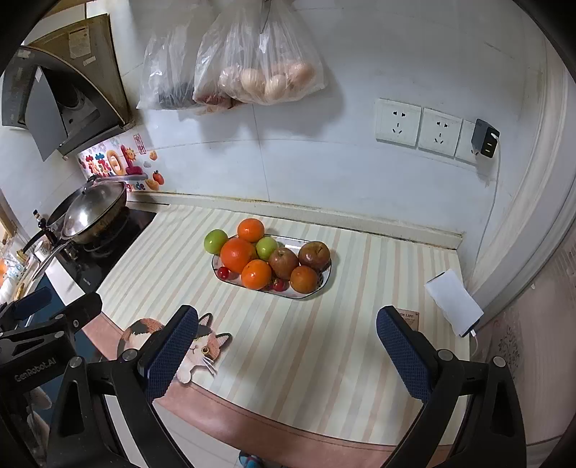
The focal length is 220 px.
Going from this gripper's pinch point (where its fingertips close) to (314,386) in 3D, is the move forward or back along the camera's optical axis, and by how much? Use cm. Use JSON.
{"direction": "forward", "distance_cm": 19.7}

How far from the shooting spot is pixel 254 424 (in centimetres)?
28.1

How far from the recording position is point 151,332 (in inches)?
16.25

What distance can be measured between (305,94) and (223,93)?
5.97 inches

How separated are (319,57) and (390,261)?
1.526 feet

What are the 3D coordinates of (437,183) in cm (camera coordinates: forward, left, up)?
(40.2, -33.7, 13.8)

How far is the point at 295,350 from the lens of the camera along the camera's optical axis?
378 mm

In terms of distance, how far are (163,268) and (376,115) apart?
2.074 ft

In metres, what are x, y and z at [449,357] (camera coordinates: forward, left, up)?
(0.063, -0.066, -0.045)

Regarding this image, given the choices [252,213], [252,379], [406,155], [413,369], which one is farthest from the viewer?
[252,213]

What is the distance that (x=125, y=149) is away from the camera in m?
0.63

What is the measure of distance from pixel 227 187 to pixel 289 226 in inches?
8.74

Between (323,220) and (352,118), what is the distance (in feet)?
0.93

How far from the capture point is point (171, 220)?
27.16 inches

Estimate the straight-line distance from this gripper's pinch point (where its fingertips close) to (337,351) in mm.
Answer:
300

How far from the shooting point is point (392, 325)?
94 mm

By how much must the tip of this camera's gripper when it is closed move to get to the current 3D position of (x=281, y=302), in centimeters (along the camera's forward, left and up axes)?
(32.1, 1.2, -8.4)

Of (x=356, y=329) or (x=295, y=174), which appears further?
(x=295, y=174)

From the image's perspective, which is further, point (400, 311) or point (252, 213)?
point (252, 213)

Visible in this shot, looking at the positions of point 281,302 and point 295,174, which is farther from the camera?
point 295,174

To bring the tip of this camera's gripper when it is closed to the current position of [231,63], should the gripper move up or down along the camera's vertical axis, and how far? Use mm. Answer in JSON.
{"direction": "up", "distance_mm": 348}

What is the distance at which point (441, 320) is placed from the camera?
1.209 ft

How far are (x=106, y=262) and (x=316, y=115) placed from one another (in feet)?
2.56

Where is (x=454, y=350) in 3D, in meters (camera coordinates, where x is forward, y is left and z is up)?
(0.317, -0.341, -0.214)

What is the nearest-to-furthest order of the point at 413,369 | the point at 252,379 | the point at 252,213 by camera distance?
1. the point at 413,369
2. the point at 252,379
3. the point at 252,213

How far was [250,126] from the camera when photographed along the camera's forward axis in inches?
18.25

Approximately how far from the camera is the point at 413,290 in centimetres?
42.9
